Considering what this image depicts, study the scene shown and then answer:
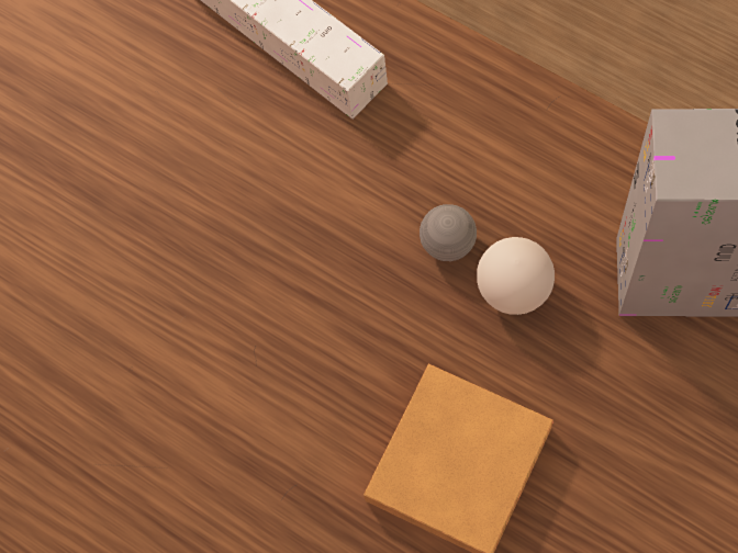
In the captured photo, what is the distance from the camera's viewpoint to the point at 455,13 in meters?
1.54

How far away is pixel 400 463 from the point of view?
37.97 inches

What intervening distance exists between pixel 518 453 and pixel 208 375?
23.9cm

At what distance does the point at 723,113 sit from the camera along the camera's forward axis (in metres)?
0.83

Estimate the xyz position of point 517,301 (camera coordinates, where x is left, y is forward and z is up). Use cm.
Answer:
(-10.7, 98.2, -1.8)

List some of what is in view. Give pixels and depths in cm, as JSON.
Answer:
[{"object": "ball", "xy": [515, 275], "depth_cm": 97.5}, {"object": "box", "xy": [458, 461], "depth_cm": 96.2}]

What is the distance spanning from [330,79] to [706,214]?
0.34m

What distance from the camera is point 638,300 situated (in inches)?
38.71

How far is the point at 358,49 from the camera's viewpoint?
1057mm

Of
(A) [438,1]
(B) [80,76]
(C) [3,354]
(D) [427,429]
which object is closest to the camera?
(D) [427,429]

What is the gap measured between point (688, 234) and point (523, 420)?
0.622ft

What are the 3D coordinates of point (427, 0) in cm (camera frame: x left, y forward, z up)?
(-6.7, 155.4, 31.4)

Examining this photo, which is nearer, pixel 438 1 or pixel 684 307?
pixel 684 307

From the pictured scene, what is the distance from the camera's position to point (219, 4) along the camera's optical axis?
1.11 metres

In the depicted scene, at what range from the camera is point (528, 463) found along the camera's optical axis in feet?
3.15

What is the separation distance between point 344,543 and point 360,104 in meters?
0.34

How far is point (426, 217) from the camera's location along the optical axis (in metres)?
1.02

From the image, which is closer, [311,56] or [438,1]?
[311,56]
